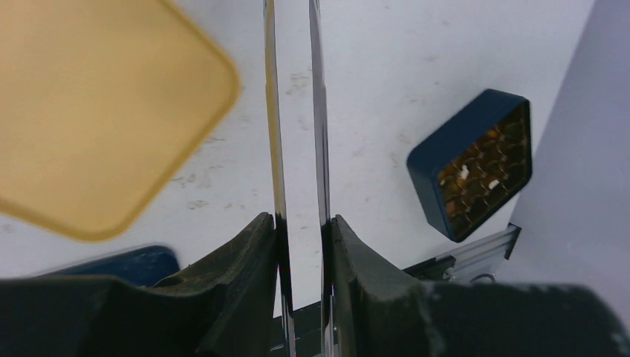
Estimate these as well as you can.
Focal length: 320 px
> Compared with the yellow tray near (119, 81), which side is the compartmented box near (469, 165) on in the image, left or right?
right
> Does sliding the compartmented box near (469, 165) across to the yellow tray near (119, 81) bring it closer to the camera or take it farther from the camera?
closer
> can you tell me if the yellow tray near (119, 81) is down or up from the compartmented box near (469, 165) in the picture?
up
